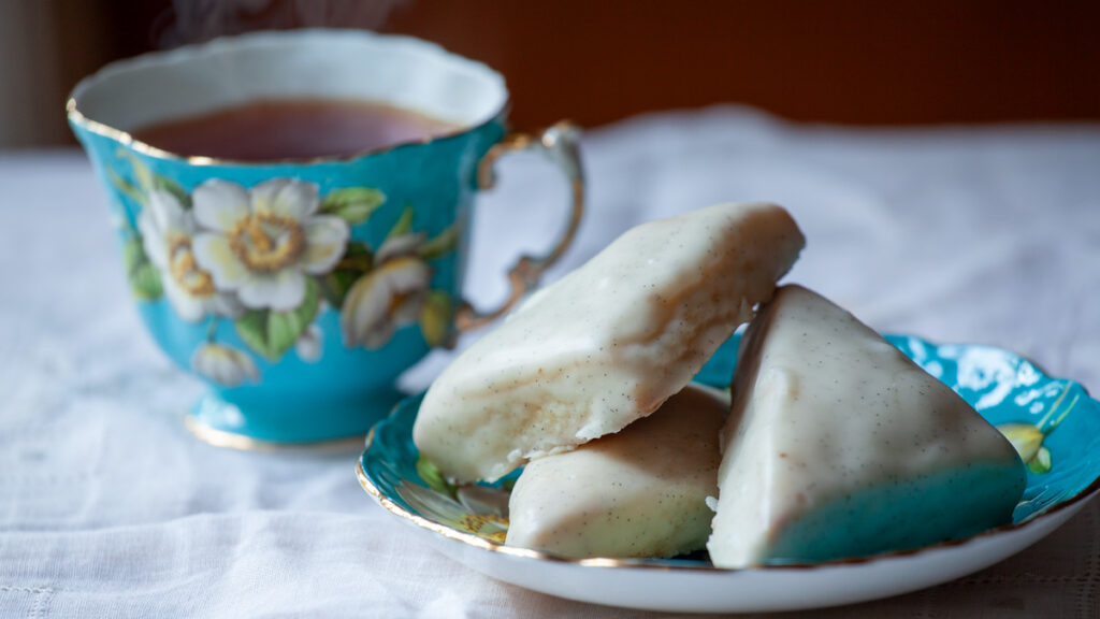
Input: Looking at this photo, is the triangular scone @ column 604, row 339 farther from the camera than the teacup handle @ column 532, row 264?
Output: no
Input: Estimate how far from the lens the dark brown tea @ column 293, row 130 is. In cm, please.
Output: roughly 39.7 cm
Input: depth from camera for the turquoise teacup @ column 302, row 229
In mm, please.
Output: roughly 347 mm
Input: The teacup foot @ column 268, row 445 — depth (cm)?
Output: roughly 36.3 cm
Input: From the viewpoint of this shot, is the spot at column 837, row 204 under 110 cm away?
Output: yes
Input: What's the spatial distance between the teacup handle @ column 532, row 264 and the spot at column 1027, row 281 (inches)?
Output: roughly 4.9 in
